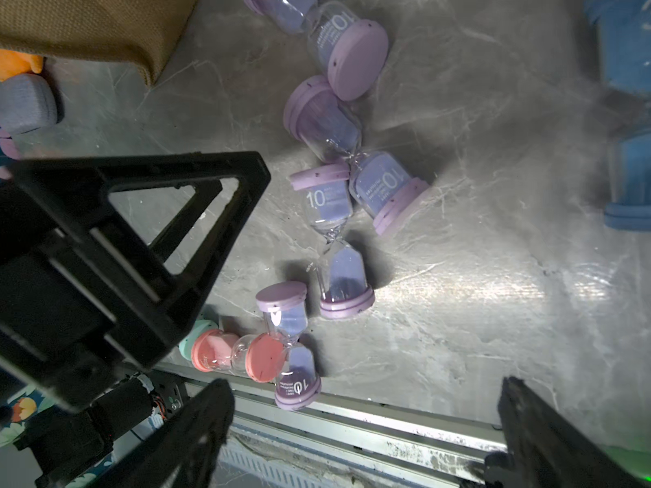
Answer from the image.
(1) How far does the camera sit from the point at <495, 143>?
Solution: 6.0 inches.
(2) What's nearer the camera in this picture, the point at <434, 431> or the point at <166, 42>?
Solution: The point at <434, 431>.
(3) What is the true 3D distance from the point at <495, 143> to the point at <204, 67>?
Solution: 10.5 inches.
(4) Tell me by how much the point at <222, 88> is farther from the camera than the point at <514, 445>.
Solution: 7.4 inches.
